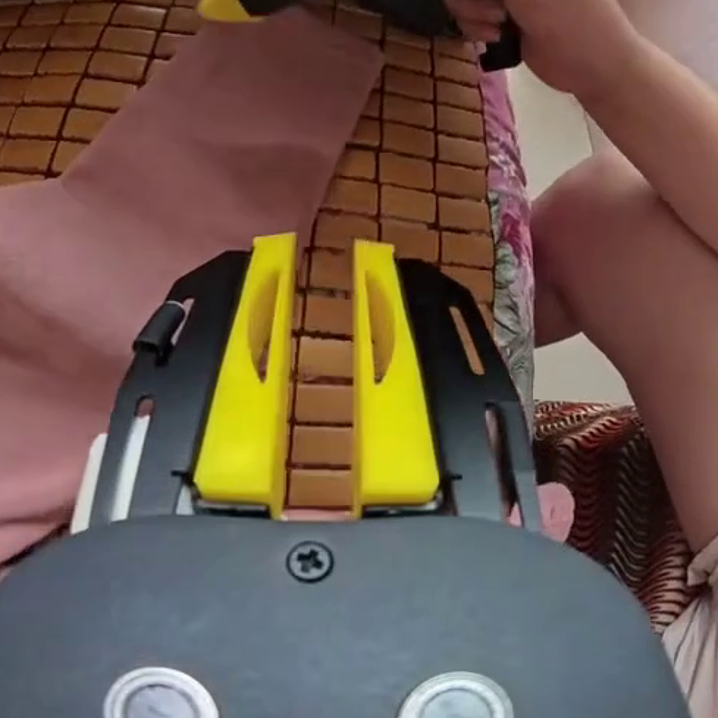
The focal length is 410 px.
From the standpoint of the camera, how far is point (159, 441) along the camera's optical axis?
0.070 meters

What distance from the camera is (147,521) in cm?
5.6

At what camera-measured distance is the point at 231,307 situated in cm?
9.3

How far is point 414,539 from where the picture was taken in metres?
0.059

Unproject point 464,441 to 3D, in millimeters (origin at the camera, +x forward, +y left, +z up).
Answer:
(77, -19, -16)

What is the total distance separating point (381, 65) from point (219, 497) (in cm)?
26.4

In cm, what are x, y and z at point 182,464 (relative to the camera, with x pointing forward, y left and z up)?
(6.8, 2.9, -1.9)

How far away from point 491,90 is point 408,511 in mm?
293

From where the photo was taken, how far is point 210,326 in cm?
8.8

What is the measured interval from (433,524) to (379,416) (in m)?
0.025

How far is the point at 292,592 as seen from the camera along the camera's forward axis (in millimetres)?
52

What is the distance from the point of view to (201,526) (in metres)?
0.057

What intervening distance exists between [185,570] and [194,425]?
0.028 metres

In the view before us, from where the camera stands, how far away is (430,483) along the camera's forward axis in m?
0.072

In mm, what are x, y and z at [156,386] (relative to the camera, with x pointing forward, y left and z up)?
(77, 39, -7)

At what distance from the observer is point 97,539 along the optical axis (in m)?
0.053
